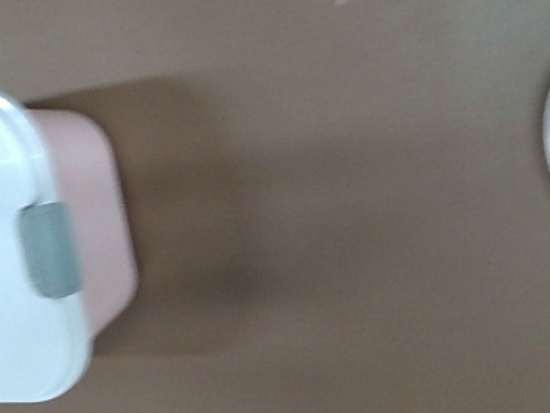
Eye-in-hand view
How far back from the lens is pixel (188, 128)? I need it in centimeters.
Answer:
Depth: 51.8 cm.
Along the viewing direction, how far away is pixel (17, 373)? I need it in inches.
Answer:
About 16.7 in.
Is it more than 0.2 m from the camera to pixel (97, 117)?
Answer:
yes
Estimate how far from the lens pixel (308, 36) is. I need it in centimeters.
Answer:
The depth is 47.8 cm.
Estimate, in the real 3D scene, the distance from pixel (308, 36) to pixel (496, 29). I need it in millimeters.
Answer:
Best guess: 136 mm.
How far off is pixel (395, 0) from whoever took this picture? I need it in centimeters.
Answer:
Roughly 45.8 cm.
